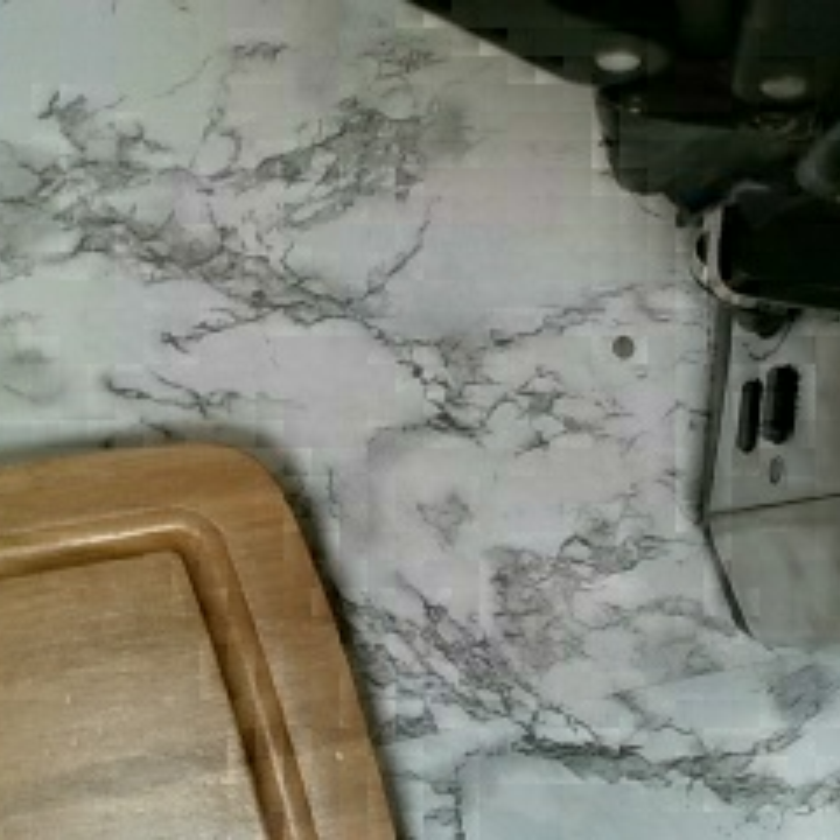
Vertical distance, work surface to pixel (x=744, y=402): 46 mm
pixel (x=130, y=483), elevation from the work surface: 18 mm
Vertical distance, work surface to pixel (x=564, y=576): 0 mm
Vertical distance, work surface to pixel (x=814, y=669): 0 mm
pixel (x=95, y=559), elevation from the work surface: 16 mm
